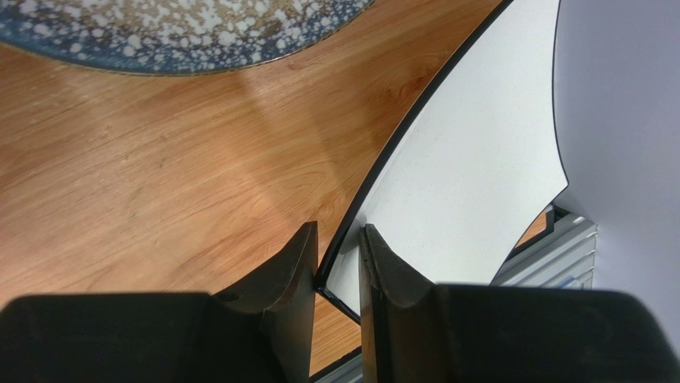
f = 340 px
Of the pair point (60, 146) and point (141, 257), the one farther out is point (141, 257).
Seen from the camera, point (146, 136) lies at a depth of 17.6 cm.
A string stretched from point (193, 140) to point (55, 140) would measure 6.2 cm.
The 3D distance between point (60, 146) and point (146, 136) comes to 3.8 cm.
The camera is separated from point (193, 140) by 18.5 cm.
